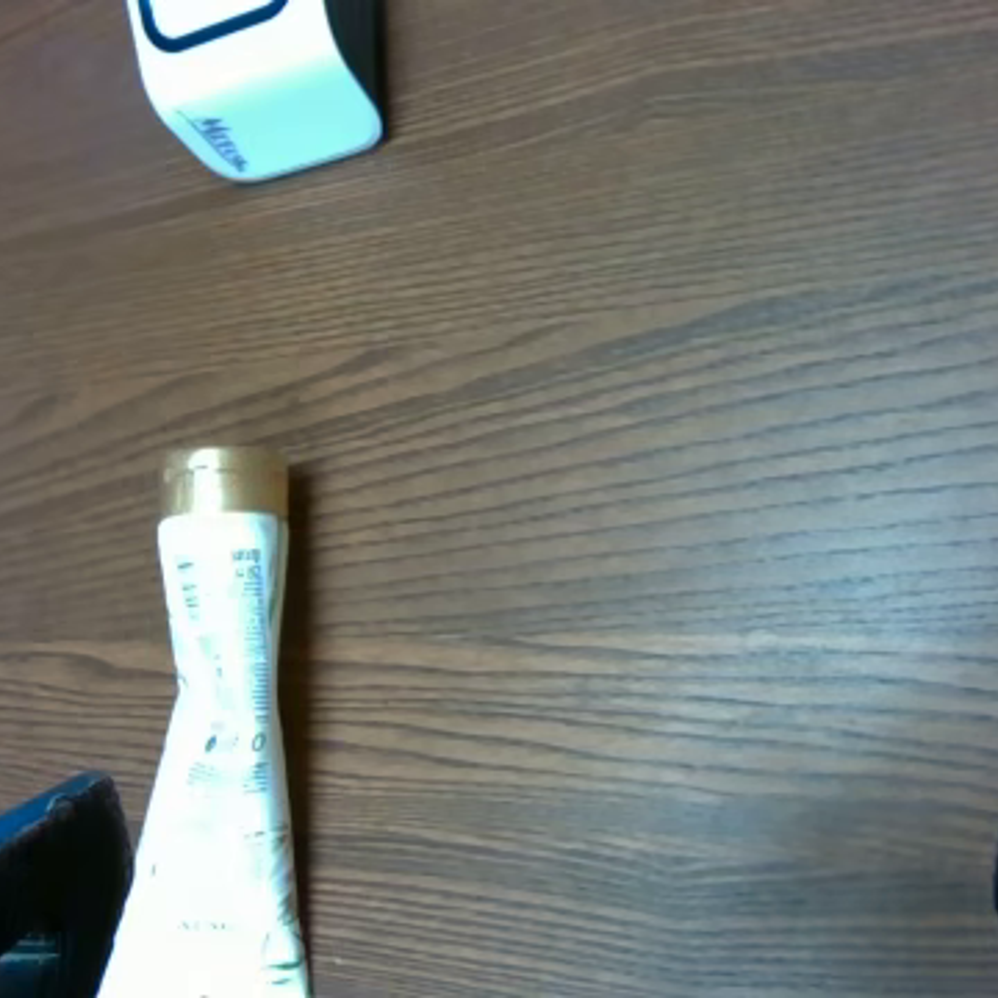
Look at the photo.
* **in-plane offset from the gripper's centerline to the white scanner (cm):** 11.9 to the left, then 7.8 up
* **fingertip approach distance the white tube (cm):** 14.8
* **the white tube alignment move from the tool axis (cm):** 12.1 to the left, then 19.0 down
